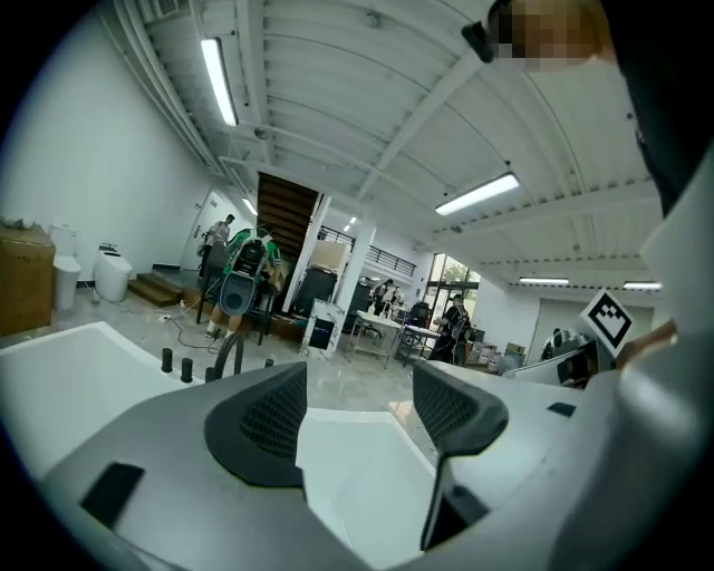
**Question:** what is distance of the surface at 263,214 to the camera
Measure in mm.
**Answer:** About 3450 millimeters.

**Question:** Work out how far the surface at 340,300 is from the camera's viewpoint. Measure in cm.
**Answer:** About 284.2 centimeters.

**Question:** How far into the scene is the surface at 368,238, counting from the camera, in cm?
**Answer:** About 301.2 centimeters.

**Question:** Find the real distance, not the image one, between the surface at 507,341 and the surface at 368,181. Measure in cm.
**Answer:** About 617.9 centimeters.

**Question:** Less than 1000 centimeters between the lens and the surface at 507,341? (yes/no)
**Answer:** Yes.

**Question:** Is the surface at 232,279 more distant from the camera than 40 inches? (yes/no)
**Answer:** Yes.

